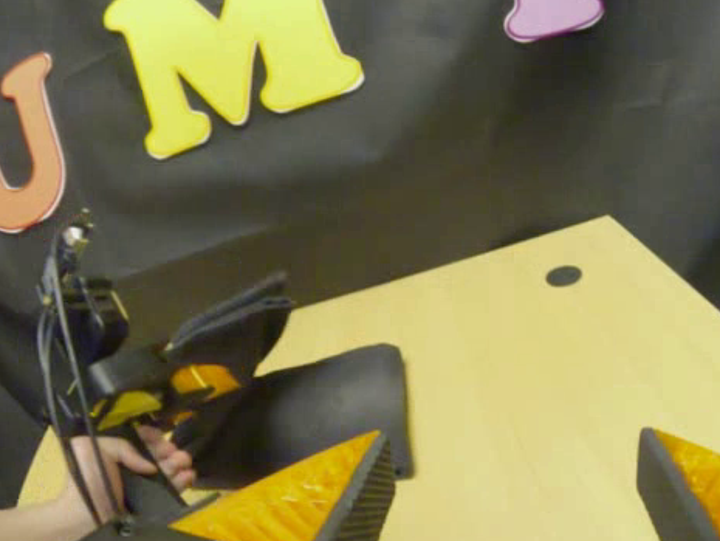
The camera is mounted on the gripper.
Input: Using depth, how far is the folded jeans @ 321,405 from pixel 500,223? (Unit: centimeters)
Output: 45.7 cm
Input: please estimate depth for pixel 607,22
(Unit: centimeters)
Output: 60.9 cm
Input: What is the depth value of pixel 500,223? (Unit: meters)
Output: 0.812 m
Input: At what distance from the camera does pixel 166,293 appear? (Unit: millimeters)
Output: 910 mm
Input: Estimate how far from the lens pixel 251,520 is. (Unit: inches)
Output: 4.2 in
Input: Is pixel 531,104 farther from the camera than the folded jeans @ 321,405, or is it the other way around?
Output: Pixel 531,104
